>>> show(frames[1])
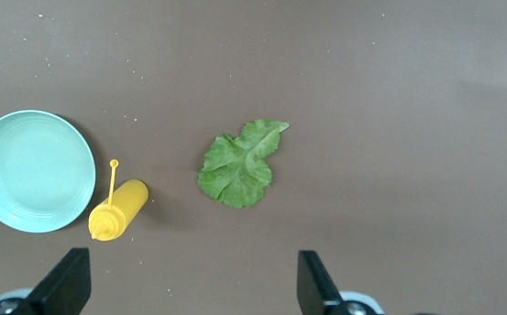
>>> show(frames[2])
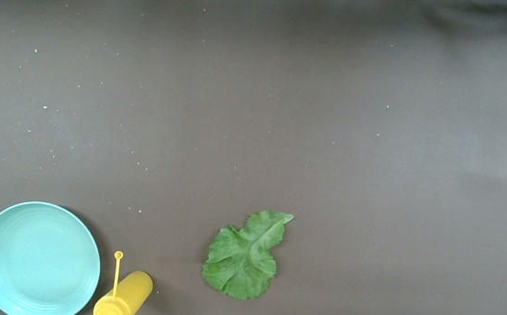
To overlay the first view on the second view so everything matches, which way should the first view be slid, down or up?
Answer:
Down.
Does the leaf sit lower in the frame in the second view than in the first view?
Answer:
Yes.
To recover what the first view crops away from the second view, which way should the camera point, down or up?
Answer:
Up.
